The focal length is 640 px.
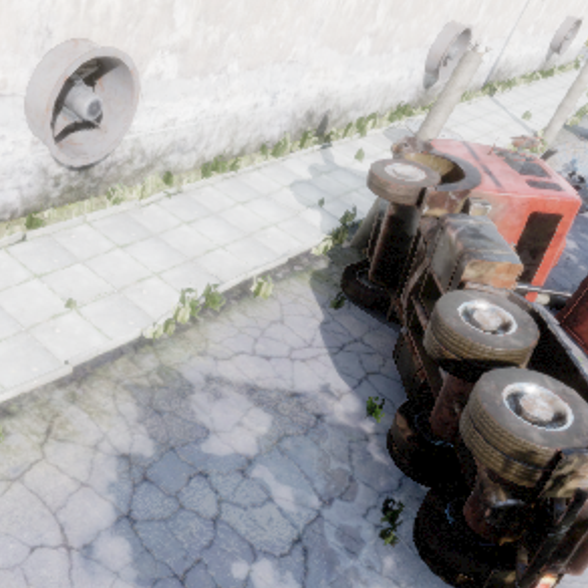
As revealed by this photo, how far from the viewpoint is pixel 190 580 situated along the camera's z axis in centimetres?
734

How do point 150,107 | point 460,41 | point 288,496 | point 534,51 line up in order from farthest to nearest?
point 534,51 > point 460,41 > point 150,107 > point 288,496

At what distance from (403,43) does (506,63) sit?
45.9 feet

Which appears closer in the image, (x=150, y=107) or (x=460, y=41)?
(x=150, y=107)

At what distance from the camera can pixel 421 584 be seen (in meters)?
8.58

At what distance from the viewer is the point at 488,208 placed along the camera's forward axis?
12049 mm

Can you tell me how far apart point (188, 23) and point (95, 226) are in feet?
14.9

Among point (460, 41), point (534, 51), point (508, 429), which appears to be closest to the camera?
point (508, 429)

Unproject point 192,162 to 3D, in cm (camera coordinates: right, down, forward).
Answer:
(-261, -330, 1577)

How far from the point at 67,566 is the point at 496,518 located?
498 centimetres

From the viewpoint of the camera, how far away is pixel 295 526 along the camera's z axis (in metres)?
8.52

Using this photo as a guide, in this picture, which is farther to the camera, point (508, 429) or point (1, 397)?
point (1, 397)

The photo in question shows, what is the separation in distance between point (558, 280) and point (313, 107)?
8153mm

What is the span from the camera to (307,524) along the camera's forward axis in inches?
339

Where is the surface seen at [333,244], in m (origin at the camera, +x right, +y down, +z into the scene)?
(0.76, -1.14, 15.01)

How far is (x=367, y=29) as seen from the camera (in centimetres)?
1962

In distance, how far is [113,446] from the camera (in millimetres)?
8401

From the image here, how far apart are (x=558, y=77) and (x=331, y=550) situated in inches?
1595

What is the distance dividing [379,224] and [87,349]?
23.7 feet

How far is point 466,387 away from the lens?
936 cm

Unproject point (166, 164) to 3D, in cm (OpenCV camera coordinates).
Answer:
(-309, -309, 1489)

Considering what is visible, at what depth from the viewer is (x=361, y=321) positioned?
13.0 meters

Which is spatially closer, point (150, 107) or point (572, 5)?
point (150, 107)
